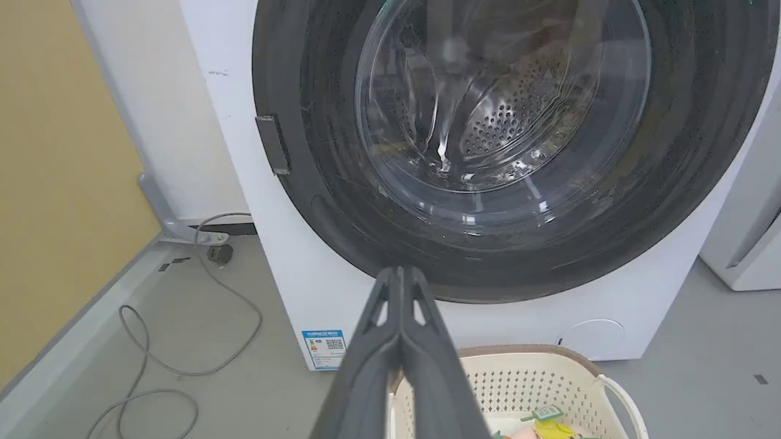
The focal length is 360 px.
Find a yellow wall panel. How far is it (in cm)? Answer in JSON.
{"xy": [20, 208], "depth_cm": 66.8}
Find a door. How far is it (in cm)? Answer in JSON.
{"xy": [308, 185], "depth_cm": 40.5}
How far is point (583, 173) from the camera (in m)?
0.437
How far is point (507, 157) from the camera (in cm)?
45.7
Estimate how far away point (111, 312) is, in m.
0.892
